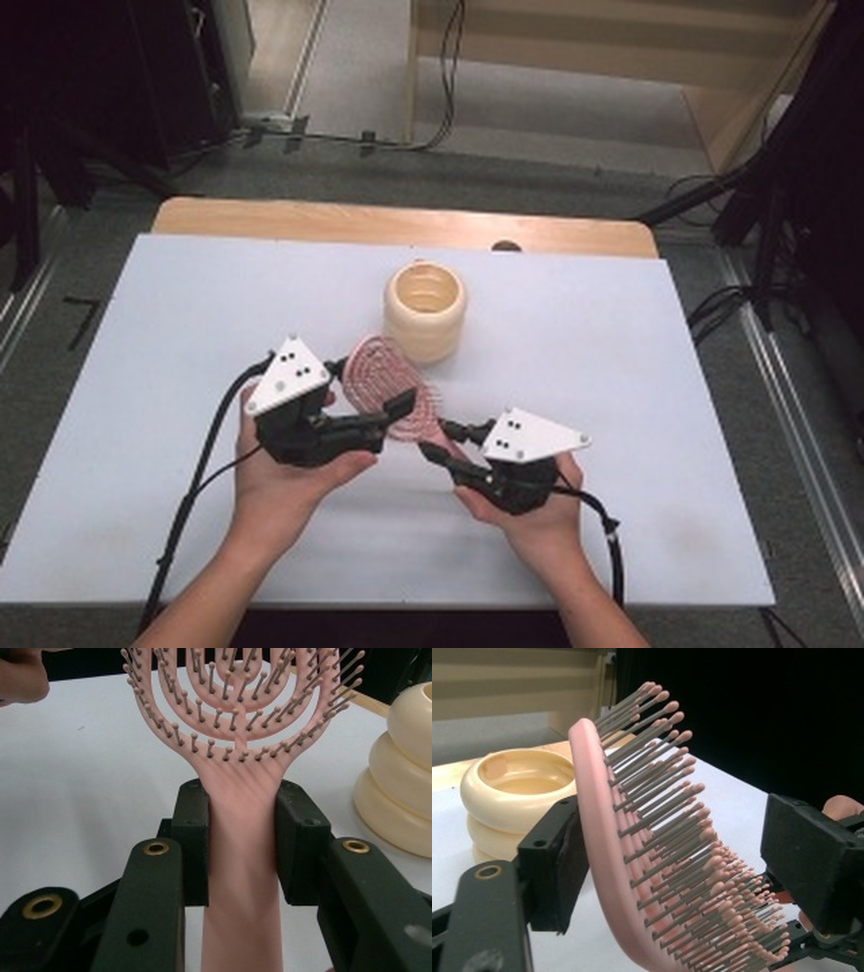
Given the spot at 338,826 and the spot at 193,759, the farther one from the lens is the spot at 338,826.
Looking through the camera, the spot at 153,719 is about 94 millimeters away.
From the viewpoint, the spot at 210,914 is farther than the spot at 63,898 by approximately 37 millimeters.
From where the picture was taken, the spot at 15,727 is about 318 millimeters away.
